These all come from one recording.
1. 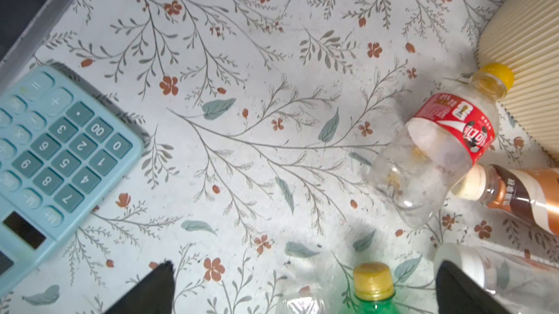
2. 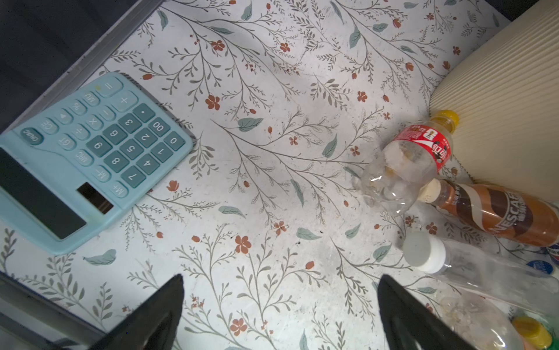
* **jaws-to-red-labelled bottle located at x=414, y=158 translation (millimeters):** 150 right, 7 up, 137 forward
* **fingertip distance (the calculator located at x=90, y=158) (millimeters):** 213
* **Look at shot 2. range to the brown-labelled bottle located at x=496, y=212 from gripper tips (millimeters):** 291
